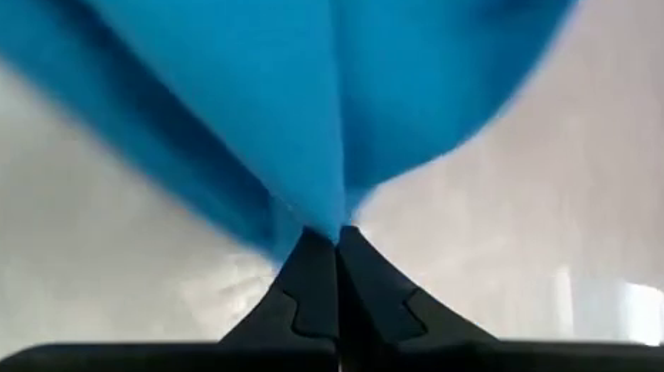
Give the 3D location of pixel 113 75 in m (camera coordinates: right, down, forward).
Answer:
(-0.061, -0.031, 0.122)

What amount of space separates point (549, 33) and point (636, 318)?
159 millimetres

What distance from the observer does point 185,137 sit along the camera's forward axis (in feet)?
0.44

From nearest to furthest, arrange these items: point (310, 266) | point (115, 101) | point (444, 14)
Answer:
point (310, 266) < point (115, 101) < point (444, 14)

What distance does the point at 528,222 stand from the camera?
8.37 inches

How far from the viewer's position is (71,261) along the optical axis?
0.400 feet

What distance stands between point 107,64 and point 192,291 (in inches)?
2.83

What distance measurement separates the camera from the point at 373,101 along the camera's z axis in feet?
0.53

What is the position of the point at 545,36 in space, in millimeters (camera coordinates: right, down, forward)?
(89, -64, 202)

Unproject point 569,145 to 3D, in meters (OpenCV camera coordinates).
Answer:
(0.106, -0.019, 0.219)

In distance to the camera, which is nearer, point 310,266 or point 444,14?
point 310,266

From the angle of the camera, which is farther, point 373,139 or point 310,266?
point 373,139

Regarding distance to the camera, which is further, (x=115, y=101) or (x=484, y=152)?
(x=484, y=152)

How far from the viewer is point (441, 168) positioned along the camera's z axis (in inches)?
7.27

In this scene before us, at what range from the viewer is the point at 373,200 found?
0.17 m

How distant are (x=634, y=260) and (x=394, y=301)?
23.1 centimetres

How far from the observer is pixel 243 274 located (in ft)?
0.49

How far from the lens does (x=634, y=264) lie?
251mm

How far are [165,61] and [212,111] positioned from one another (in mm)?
19

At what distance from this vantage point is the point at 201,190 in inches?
5.39

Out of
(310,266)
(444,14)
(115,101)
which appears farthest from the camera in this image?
(444,14)

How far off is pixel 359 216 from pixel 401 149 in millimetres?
28
